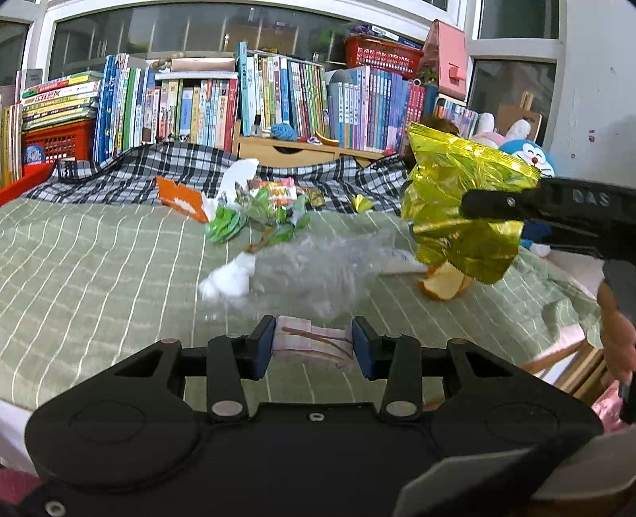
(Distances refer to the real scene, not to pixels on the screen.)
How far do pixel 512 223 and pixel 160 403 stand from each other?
0.747 ft

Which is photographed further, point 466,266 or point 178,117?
point 178,117

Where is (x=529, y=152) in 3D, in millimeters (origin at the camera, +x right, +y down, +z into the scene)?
(450, -207, 483)

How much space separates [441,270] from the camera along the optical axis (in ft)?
1.086

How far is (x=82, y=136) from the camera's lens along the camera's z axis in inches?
18.98

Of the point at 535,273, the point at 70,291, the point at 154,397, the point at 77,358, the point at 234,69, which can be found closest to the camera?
the point at 154,397

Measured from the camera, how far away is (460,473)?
0.037 meters

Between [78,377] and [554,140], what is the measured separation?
899 mm

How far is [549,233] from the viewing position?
183 millimetres

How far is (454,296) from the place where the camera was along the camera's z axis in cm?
33.3

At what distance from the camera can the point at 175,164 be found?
0.600m

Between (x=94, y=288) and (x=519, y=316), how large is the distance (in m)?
0.487

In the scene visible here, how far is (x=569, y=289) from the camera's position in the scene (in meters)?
0.366

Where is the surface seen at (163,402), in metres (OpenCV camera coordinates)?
(-0.036, 0.035, 0.056)

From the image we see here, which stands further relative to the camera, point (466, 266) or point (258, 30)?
point (258, 30)

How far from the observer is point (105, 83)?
0.464m

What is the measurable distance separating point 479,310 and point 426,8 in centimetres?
95.5

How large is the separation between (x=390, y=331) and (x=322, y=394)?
0.328 feet

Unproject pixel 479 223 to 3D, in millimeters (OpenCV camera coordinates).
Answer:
(114, -19, 185)

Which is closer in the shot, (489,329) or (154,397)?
(154,397)

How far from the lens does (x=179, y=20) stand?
2.137 feet

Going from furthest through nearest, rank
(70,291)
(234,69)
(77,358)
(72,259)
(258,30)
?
(258,30) > (234,69) > (72,259) > (70,291) > (77,358)

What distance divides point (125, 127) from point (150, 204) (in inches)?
12.68
